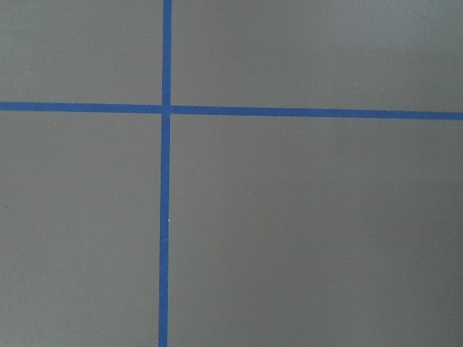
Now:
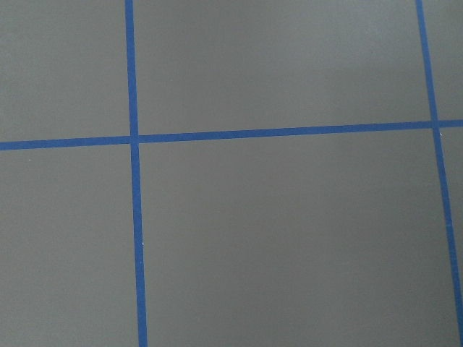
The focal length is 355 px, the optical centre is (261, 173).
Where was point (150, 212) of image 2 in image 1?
[178, 188]
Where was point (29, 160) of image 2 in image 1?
[54, 123]
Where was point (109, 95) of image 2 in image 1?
[142, 60]
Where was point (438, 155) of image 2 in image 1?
out of view
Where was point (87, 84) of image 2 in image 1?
[119, 47]
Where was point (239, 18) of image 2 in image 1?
out of view
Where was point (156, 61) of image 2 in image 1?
[194, 26]
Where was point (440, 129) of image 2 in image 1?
out of view
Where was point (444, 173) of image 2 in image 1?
out of view
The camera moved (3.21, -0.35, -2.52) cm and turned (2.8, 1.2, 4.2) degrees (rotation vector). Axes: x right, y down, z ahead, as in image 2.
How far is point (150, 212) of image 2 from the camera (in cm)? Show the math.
Match in image 1: (178, 188)
Lens distortion: small
With the camera's turn undone = (178, 188) rotated by (-2.8, -1.2, -4.2) degrees = (172, 212)
Disparity in x = 172 - 150 = 22 px
Pixels from centre = 172 - 261 = -89 px
Depth = (focal length · move right - pixels from centre · move ahead) / disparity = (355 · 3.21 - (-89) · (-2.52)) / 22 = (1139.55 - 224.28) / 22 = 915.27 / 22 = 41.6 cm
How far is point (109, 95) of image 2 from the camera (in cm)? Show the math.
Match in image 1: (142, 60)
Lens distortion: small
With the camera's turn undone = (142, 60) rotated by (-2.8, -1.2, -4.2) degrees = (128, 87)
Disparity in x = 128 - 109 = 19 px
Pixels from centre = 128 - 261 = -133 px
Depth = (focal length · move right - pixels from centre · move ahead) / disparity = (355 · 3.21 - (-133) · (-2.52)) / 19 = (1139.55 - 335.16) / 19 = 804.39 / 19 = 42.3 cm
